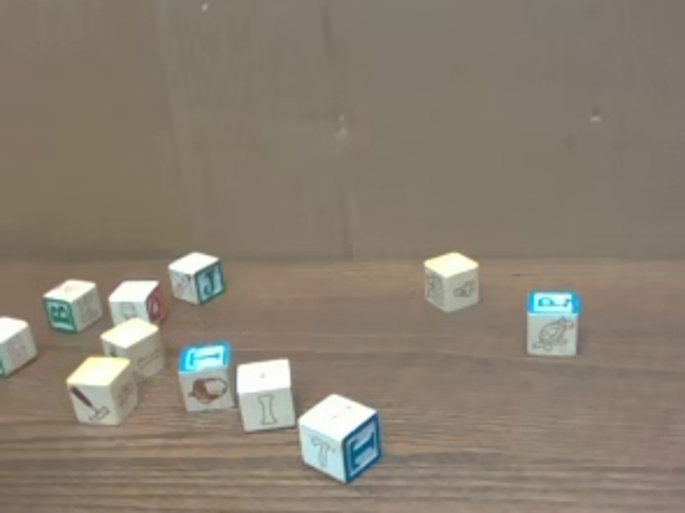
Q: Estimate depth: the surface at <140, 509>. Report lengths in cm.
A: Around 38 centimeters.
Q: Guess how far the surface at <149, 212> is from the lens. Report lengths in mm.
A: Around 693 millimeters.
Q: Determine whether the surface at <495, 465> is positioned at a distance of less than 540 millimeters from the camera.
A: Yep.
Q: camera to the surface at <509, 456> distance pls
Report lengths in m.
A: Around 0.40 meters.
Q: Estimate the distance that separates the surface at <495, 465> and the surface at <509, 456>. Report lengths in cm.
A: Around 1 centimeter.
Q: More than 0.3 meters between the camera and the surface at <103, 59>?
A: Yep.
